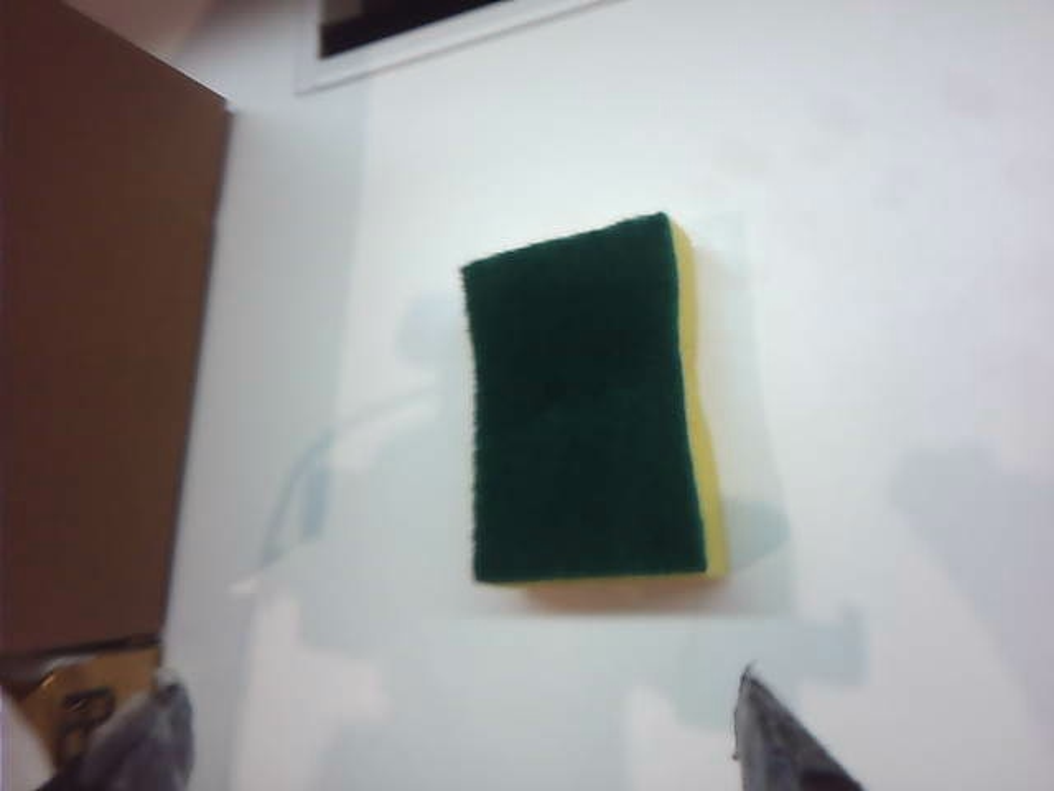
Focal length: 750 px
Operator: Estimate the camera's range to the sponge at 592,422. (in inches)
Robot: 8.5 in.
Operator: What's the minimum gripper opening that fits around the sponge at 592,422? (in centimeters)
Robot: 6.8 cm.
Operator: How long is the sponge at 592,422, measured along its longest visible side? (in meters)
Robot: 0.101 m.
